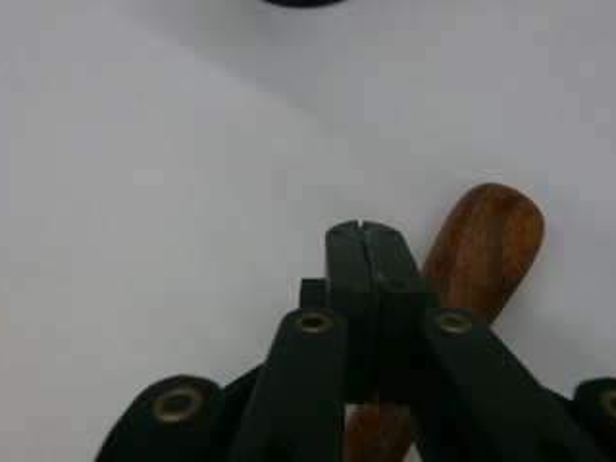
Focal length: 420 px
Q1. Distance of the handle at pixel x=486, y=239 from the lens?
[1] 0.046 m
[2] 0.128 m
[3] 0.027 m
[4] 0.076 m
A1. [2] 0.128 m

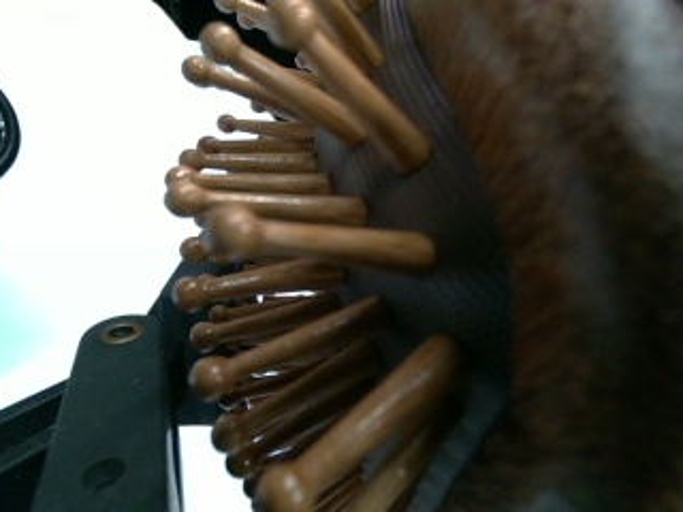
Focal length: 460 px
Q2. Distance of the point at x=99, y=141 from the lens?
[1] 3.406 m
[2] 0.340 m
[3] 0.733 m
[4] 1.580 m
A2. [2] 0.340 m

